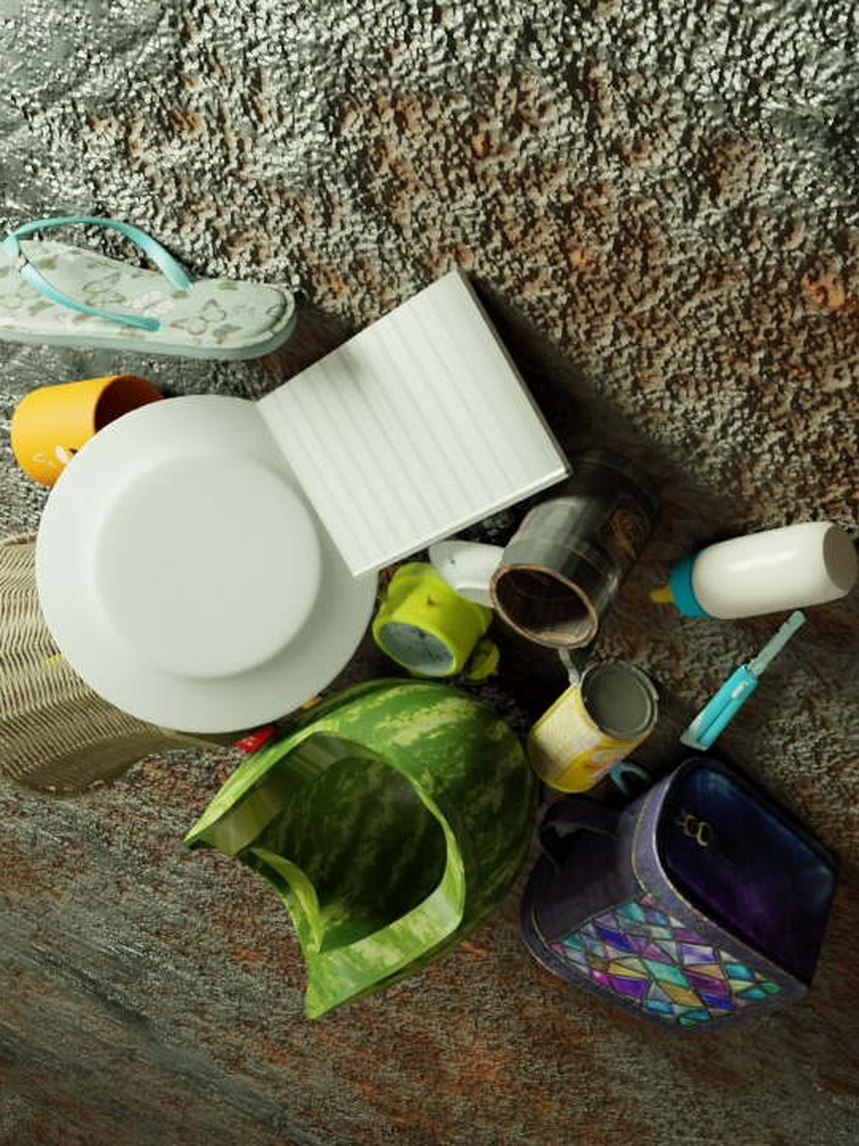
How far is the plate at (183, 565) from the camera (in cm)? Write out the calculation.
Edge pixels: (95, 435), (285, 716)
Physical span ≈ 24.2 cm
Span in the image = √((285 - 95)² + (716 - 435)²) = 339 px
Focal length ≈ 1460 px
Depth = focal length · physical span / span in the image = 1460 · 24.2 / 339 = 104.2 cm
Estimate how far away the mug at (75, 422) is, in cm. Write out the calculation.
Edge pixels: (24, 472), (142, 377)
Physical span ≈ 11.6 cm
Span in the image = √((142 - 24)² + (472 - 377)²) = 151 px
Depth = focal length · physical span / span in the image = 1460 · 11.6 / 151 = 112.2 cm
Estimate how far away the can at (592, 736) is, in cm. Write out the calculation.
Edge pixels: (539, 778), (645, 673)
Physical span ≈ 11.4 cm
Span in the image = √((645 - 539)² + (778 - 673)²) = 149 px
Depth = focal length · physical span / span in the image = 1460 · 11.4 / 149 = 111.7 cm
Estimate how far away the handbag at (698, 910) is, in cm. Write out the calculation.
Edge pixels: (524, 892), (835, 892)
Physical span ≈ 24.5 cm
Span in the image = 835 - 524 = 311 px
Depth = focal length · physical span / span in the image = 1460 · 24.5 / 311 = 115.0 cm
